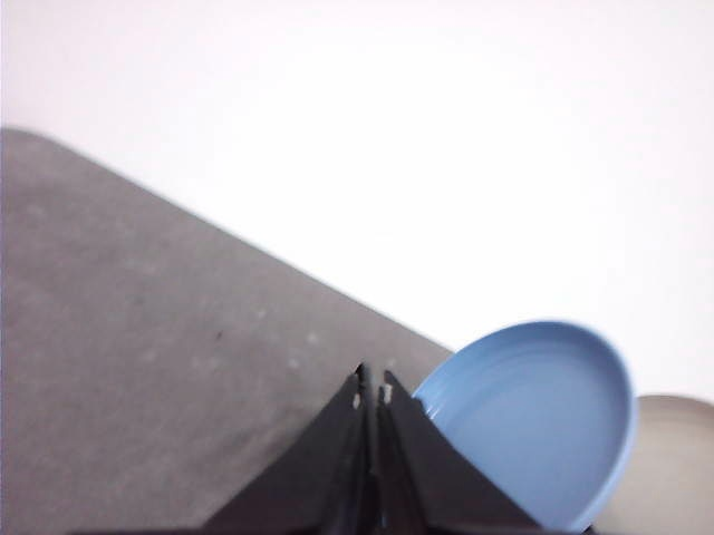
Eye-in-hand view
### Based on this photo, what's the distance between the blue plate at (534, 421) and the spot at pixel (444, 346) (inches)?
Somewhere around 17.2 inches.

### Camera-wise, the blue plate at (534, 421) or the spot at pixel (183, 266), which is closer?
That's the blue plate at (534, 421).

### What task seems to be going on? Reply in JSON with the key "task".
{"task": "handling a dish"}

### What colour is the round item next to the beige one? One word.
Blue

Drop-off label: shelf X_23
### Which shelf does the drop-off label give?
Shelf X_23

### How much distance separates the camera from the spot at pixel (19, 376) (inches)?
The camera is 12.5 inches from the spot at pixel (19, 376).

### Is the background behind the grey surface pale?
Yes, it's pale.

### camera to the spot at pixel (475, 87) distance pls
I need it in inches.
The spot at pixel (475, 87) sits about 26.8 inches away.

